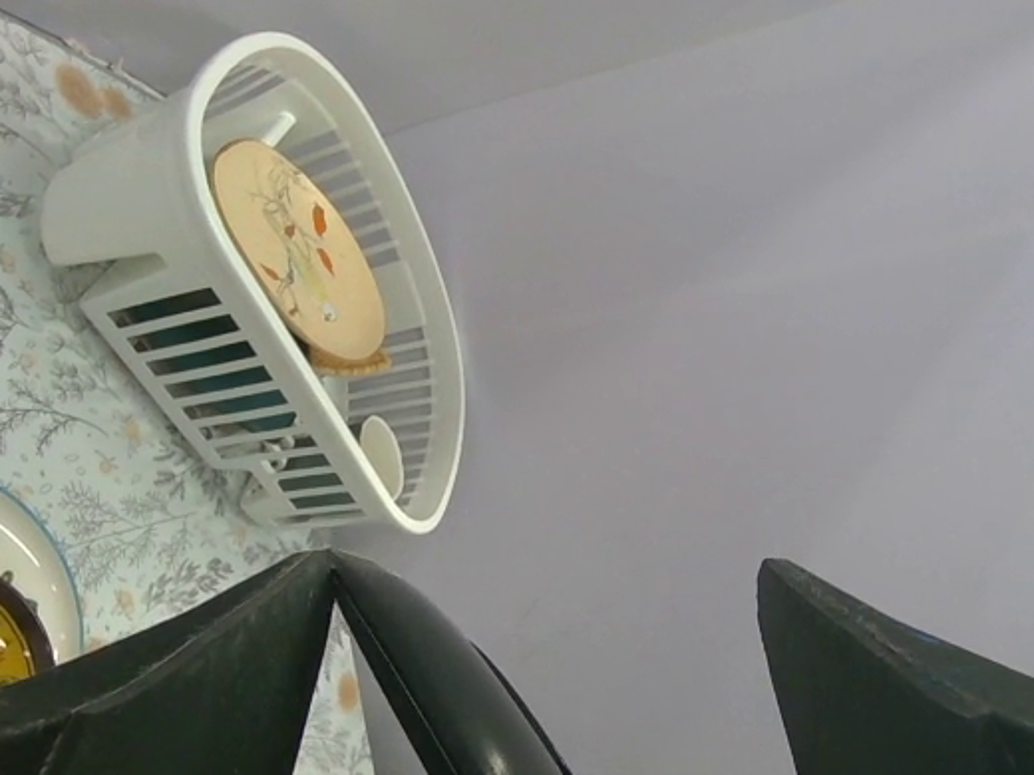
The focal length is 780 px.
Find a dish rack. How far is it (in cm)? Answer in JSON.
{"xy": [181, 310], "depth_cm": 53.6}
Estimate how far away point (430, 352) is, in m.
0.85
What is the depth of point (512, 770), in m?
0.11
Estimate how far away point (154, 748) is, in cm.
8.4
